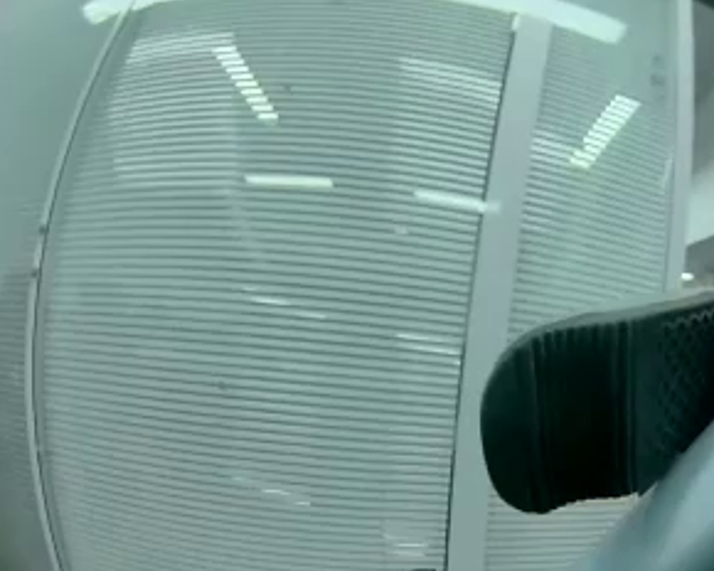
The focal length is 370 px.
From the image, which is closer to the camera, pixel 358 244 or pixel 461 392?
pixel 461 392

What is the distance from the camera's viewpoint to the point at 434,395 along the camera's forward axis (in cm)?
81.0

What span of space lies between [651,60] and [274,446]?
4.871 ft

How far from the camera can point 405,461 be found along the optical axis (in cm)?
80.2

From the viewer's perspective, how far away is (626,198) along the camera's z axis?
0.800 m

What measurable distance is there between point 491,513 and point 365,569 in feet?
1.149

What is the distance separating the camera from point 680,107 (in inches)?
31.80

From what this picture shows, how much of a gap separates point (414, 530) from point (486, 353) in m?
0.463

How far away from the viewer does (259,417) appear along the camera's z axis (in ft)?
2.989

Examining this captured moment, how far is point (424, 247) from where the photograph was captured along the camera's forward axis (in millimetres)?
873

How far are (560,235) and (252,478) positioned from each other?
0.958m

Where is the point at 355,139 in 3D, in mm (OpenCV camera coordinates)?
(-17, -354, 965)

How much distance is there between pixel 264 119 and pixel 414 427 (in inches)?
33.62

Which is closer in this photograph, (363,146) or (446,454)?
(446,454)

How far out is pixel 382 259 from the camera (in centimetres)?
89.3

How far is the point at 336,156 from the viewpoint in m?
0.969

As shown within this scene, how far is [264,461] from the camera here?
2.929 ft

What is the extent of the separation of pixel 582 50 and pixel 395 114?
1.822 ft

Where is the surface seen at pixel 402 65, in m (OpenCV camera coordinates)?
(0.076, -0.575, 0.979)

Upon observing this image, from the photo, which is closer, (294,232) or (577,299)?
(577,299)

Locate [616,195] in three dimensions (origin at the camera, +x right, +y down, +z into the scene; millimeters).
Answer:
(621, -270, 807)
